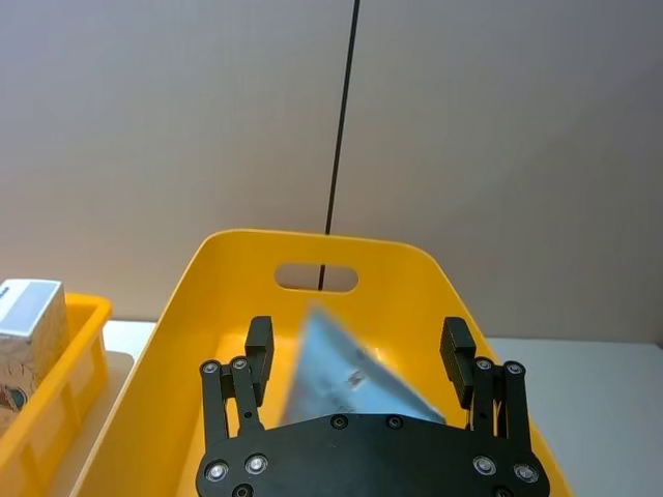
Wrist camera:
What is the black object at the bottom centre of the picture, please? A robot gripper
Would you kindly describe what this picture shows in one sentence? A black two-fingered gripper is positioned over a yellow bin with a blurry light-blue item in it, with part of another yellow container holding a box on the left and a plain wall behind.
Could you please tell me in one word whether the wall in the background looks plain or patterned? Plain
how far behind the spot at pixel (46, 364), depth-wise, is the spot at pixel (334, 189), in centimeters? ~10.6 cm.
The large yellow bin @ (207, 310) — depth, in centimeters? ~35.1 cm.
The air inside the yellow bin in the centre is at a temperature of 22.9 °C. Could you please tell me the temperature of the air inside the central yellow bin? The air inside the central yellow bin is at 22.9 °C.
